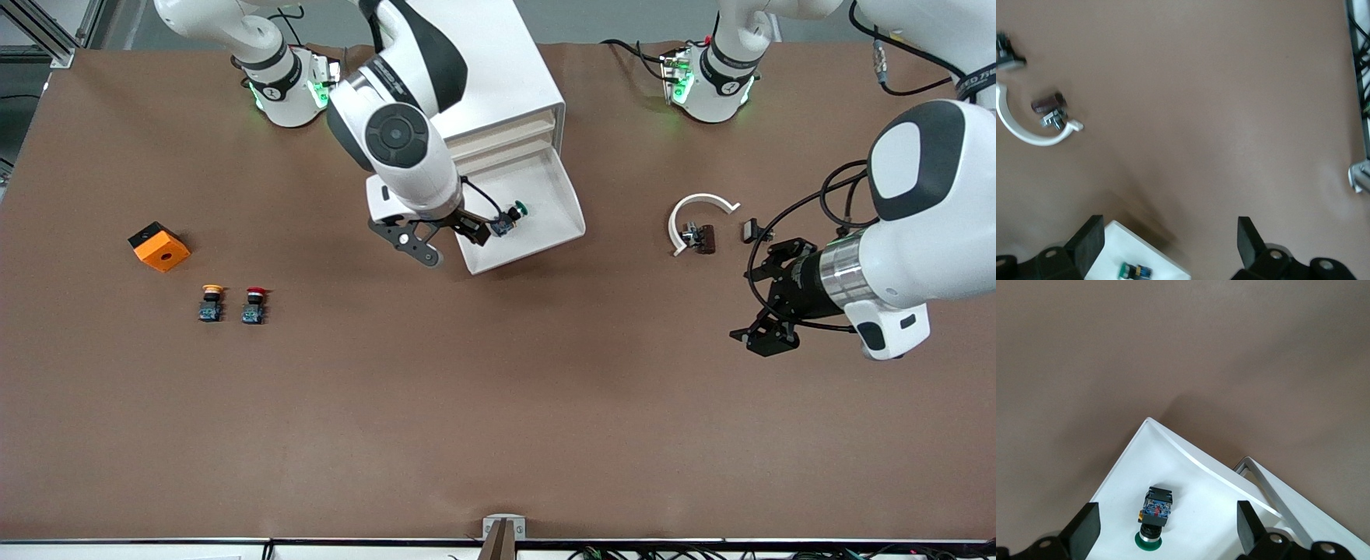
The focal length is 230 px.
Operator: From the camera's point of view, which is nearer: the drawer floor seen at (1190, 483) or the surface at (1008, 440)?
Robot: drawer floor seen at (1190, 483)
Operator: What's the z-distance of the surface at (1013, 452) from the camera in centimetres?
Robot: 39.0
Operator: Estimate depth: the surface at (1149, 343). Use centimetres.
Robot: 34.8
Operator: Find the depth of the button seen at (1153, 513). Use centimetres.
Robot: 30.2
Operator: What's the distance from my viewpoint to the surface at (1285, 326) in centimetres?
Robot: 34.9
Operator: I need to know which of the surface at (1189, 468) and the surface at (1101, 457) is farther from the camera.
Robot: surface at (1101, 457)
